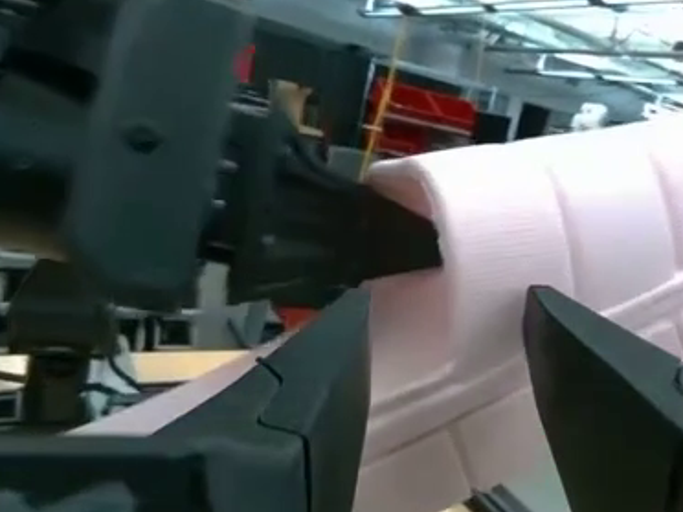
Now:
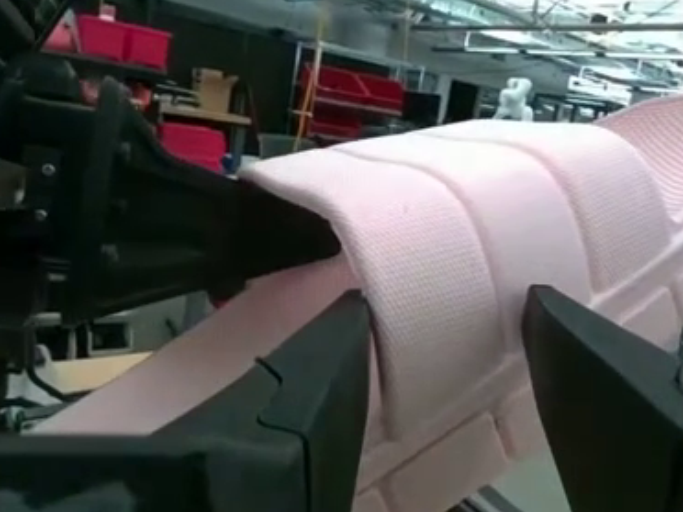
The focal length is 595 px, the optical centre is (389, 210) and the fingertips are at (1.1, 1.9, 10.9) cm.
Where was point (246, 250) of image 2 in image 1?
[368, 249]
